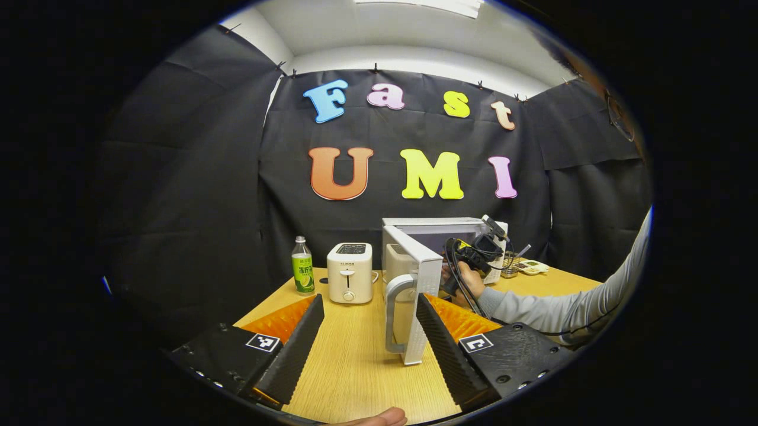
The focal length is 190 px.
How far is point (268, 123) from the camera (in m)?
0.74
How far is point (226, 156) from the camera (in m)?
0.53
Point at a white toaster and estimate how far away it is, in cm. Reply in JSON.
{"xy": [348, 258], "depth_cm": 44.9}
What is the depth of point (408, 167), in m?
0.90
